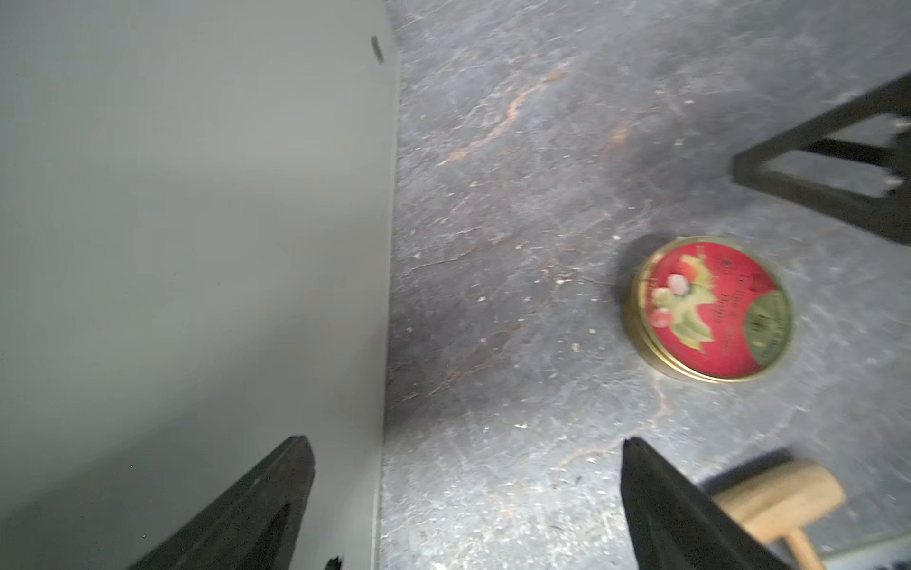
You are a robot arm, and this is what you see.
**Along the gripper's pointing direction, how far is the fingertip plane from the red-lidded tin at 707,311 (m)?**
0.128 m

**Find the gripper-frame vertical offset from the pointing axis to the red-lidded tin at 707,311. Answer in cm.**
Down: 3.6 cm

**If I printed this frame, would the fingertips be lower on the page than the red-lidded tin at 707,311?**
Yes

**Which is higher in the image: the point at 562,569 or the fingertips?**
The fingertips

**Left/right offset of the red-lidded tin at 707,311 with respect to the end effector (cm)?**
Right: 17.7 cm

